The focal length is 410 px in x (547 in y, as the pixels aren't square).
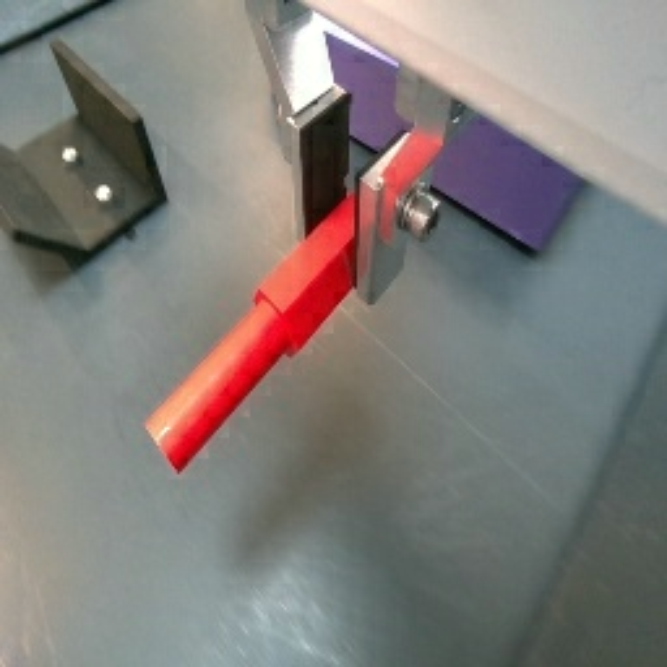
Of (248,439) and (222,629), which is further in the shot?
(248,439)

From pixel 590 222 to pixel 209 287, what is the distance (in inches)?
9.30

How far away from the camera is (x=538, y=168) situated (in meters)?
0.211

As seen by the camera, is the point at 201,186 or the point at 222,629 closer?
the point at 222,629

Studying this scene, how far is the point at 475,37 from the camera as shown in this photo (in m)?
0.065

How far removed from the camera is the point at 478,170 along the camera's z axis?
23.7 centimetres

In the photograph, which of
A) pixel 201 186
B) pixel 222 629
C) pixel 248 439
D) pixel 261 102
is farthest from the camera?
pixel 261 102

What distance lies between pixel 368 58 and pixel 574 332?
171mm

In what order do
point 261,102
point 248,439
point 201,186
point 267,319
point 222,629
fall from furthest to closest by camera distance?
point 261,102 > point 201,186 > point 248,439 > point 222,629 > point 267,319

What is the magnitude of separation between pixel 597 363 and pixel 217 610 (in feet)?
0.658

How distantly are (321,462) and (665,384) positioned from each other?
15.8cm

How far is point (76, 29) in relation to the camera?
0.406m

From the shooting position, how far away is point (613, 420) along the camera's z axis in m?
0.191

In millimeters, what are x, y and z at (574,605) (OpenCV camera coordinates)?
(88, 73, 143)

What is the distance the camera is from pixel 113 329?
9.00 inches

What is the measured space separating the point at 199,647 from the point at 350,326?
0.131 meters

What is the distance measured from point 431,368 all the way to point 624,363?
0.322 feet

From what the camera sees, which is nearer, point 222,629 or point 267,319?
point 267,319

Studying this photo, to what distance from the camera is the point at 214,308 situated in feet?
0.761

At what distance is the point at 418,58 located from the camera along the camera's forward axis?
0.242ft

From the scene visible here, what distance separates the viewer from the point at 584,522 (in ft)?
0.558

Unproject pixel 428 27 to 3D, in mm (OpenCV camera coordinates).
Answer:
(18, -40, 70)

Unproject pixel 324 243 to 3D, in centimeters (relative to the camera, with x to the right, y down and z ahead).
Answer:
(-0.1, -2.4, 14.5)
